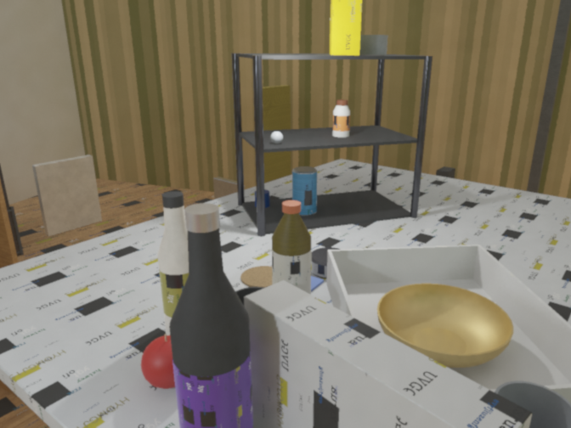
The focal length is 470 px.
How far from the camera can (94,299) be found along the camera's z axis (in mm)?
866

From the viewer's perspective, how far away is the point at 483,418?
1.093 feet

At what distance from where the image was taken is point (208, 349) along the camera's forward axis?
42.4 centimetres

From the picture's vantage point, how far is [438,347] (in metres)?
0.702

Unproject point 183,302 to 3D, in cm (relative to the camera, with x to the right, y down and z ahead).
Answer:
(-9.3, 8.1, 43.2)

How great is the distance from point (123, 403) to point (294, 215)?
0.358 m

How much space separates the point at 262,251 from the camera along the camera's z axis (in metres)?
1.055

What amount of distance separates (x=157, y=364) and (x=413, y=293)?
426mm

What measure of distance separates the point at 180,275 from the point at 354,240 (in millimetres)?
518

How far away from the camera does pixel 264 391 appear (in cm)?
51.6

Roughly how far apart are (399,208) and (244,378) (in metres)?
0.937

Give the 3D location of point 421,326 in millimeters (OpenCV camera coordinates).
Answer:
(222, 184, 754)

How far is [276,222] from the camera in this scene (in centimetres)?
120.3

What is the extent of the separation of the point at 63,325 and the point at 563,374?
773 mm

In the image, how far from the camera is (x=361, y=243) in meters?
1.095

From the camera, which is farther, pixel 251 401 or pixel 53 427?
pixel 53 427

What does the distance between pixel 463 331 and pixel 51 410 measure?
0.599 metres

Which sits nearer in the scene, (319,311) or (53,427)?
(319,311)

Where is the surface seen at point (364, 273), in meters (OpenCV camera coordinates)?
(0.154, 0.114, 0.895)

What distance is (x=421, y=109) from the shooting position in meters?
1.157
